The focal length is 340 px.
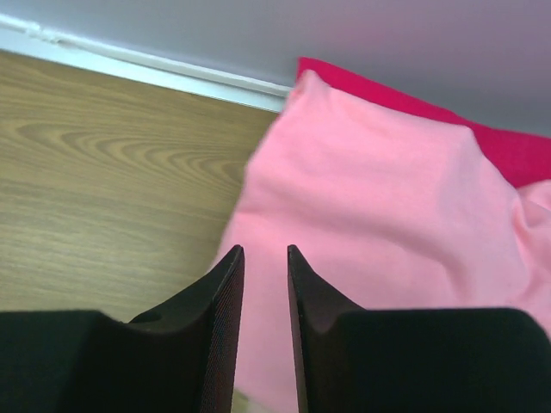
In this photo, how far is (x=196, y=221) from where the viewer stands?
0.28m

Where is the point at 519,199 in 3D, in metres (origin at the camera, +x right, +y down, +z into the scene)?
(0.151, -0.006, 0.209)

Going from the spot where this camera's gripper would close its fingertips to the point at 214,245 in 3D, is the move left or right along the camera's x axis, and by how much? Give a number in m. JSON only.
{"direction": "left", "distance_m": 0.045}

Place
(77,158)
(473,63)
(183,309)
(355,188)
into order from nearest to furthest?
(183,309), (355,188), (473,63), (77,158)

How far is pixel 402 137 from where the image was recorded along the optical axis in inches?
7.86

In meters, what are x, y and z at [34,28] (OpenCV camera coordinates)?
(-0.216, -0.160, 0.297)

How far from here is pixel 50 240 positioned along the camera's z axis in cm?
26.7

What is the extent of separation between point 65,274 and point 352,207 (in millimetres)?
228

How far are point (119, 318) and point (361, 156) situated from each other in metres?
0.22

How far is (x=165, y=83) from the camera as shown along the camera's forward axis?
297 millimetres

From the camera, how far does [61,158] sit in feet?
0.92

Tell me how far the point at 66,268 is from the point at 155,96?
0.16 metres

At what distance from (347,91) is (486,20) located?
0.09 meters

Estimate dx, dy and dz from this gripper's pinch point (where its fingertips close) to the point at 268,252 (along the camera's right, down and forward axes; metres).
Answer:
(0.000, 0.006, 0.048)

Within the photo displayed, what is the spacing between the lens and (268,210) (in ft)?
0.67

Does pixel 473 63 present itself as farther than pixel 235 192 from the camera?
No

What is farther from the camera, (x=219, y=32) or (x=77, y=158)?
(x=77, y=158)

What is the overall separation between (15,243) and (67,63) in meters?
0.16

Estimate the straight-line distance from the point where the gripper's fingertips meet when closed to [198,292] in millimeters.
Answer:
57

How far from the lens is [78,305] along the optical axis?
0.26 meters

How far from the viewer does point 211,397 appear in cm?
8.0

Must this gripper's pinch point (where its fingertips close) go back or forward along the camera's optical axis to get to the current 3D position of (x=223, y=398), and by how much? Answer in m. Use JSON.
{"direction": "back", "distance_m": 0.054}

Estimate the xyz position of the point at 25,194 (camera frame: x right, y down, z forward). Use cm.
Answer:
(-20.5, -1.1, 27.2)

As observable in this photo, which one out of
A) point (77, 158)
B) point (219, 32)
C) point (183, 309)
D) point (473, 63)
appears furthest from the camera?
point (77, 158)

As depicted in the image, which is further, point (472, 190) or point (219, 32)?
point (219, 32)

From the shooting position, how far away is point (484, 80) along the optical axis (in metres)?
0.25

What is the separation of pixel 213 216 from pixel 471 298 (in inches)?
7.54
